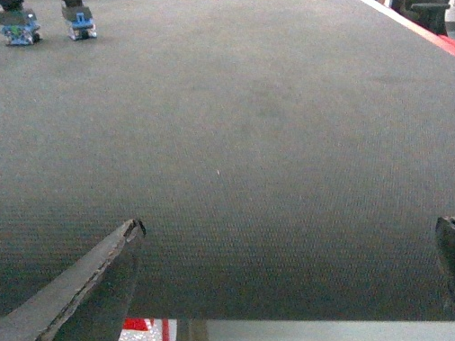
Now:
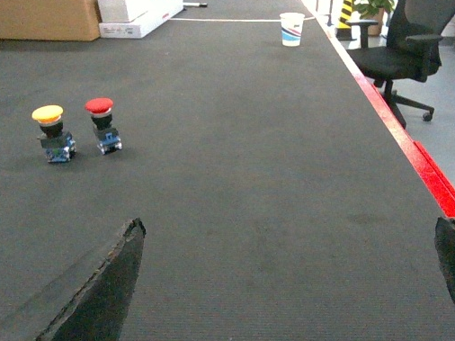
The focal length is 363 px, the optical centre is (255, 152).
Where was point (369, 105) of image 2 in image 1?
[382, 15]
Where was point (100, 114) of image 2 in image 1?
out of view
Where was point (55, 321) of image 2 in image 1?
on the gripper
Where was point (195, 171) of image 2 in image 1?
[182, 50]
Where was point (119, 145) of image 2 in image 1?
[93, 33]
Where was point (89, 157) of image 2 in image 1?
[56, 42]
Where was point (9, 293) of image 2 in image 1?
out of view
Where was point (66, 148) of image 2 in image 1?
[28, 28]
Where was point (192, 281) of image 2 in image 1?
[170, 122]
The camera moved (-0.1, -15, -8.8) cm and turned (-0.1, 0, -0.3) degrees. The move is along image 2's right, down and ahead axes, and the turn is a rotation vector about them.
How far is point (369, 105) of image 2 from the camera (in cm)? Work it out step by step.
Same point in image 1: (382, 15)
Lens distortion: small
Without the rotation = (382, 15) rotated by (0.1, 0, 0.3) degrees = (383, 15)
Shift in y = 15 − 105 = -90 px
Pixels from centre = 15 − 152 = -137 px
Depth = (focal length × move down − pixels from centre × move ahead) / shift = (363 × (-15) − (-137) × (-8.8)) / (-90) = (-5445 − 1205.6) / (-90) = -6650.6 / (-90) = 73.9 cm
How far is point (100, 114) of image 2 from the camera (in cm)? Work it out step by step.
Same point in image 1: out of view, so can't triangulate
Estimated depth ≈ 52.3 cm
